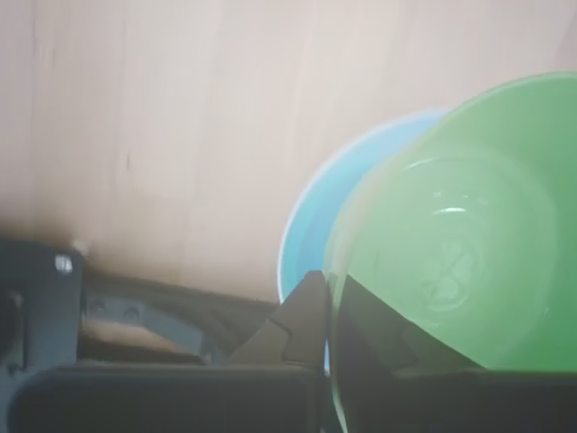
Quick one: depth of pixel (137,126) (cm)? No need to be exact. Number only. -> 22
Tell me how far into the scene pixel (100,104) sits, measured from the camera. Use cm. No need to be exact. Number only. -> 22
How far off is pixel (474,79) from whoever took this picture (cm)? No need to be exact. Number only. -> 22
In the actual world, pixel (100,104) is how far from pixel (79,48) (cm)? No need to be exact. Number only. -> 3
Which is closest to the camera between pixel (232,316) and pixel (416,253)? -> pixel (416,253)
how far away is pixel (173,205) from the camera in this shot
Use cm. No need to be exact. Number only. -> 24
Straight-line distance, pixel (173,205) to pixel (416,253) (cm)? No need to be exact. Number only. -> 15
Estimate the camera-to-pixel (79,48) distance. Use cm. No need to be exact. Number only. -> 21
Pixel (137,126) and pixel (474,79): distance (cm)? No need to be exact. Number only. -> 20
